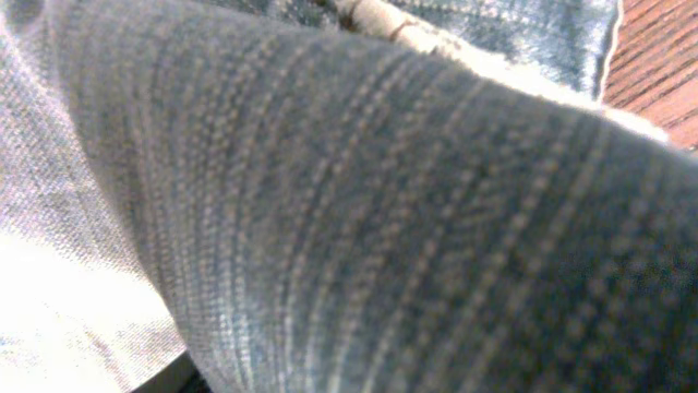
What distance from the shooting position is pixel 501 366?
0.04 metres

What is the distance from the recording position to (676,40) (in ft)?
0.21

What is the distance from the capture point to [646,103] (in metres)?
0.07

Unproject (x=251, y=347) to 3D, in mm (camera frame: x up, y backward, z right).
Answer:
(-23, -55, -15)

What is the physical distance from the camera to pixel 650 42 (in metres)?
0.07

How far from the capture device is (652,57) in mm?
66

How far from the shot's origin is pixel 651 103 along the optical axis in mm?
69

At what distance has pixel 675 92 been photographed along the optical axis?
6.8 cm

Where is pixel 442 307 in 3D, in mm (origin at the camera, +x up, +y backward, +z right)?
(-12, -38, 10)

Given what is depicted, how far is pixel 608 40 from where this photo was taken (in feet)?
0.22

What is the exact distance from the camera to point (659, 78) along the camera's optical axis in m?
0.07
